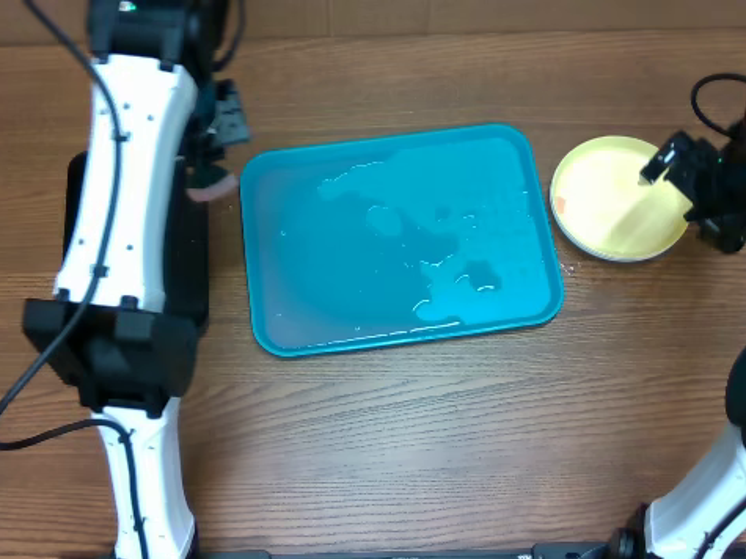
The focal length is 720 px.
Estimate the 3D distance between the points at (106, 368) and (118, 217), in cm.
12.3
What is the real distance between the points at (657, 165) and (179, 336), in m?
0.570
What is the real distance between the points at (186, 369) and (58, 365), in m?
0.093
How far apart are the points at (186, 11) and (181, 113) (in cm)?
7.3
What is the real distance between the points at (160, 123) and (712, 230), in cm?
60.6
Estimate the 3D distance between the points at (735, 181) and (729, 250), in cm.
11.6
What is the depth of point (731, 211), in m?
0.785
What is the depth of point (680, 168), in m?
0.785
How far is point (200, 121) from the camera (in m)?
0.644
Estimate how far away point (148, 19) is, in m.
0.511
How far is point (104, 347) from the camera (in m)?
0.542
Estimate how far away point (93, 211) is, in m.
0.498
